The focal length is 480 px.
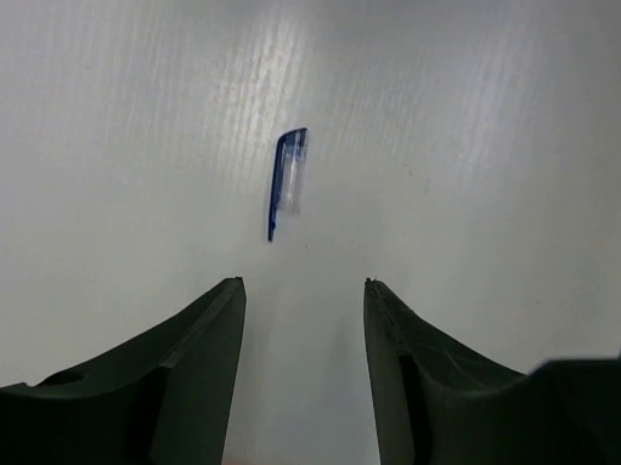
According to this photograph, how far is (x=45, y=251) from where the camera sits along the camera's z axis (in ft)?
0.679

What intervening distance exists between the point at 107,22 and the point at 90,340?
0.449 feet

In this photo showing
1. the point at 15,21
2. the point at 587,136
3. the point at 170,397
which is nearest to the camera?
the point at 170,397

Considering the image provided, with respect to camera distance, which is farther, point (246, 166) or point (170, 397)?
point (246, 166)

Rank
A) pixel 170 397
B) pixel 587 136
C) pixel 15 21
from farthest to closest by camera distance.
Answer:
pixel 587 136 → pixel 15 21 → pixel 170 397

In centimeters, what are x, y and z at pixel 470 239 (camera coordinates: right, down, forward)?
(7.4, 0.3, 21.8)

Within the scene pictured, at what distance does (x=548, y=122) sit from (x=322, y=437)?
18.1cm

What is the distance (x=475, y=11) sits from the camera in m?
0.208

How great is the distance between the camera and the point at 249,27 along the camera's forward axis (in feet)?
0.664

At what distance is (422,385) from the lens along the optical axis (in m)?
0.071

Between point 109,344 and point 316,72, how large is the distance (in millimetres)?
151

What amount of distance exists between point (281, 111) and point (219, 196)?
0.046 metres

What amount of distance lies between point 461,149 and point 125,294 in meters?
0.163

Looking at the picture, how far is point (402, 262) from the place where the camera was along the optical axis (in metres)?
0.218

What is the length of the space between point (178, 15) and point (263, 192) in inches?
3.24

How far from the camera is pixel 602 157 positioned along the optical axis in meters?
0.218

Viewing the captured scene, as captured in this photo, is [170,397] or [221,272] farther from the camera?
[221,272]

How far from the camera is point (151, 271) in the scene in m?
0.211

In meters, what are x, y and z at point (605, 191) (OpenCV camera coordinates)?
(0.140, -0.020, 0.220)

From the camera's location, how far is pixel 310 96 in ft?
0.679

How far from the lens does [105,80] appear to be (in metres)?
0.201

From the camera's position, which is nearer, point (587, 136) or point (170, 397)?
point (170, 397)

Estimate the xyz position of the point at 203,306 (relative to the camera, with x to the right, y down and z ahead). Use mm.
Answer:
(-27, 18, 120)
